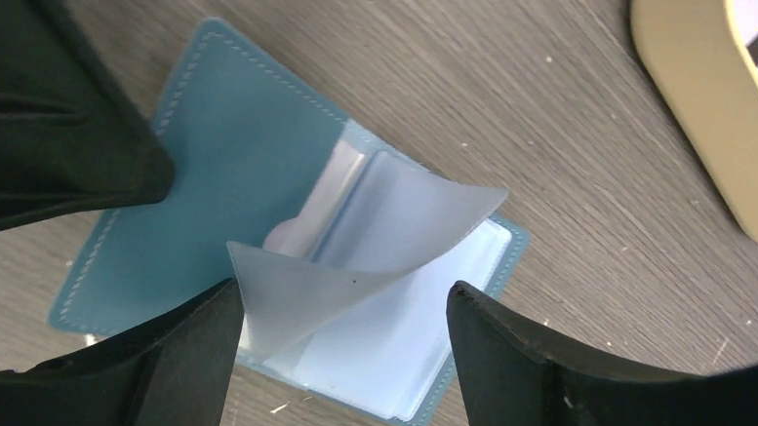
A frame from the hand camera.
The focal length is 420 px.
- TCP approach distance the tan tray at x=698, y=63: 7.8 centimeters
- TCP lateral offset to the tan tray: right: 14.2 centimeters
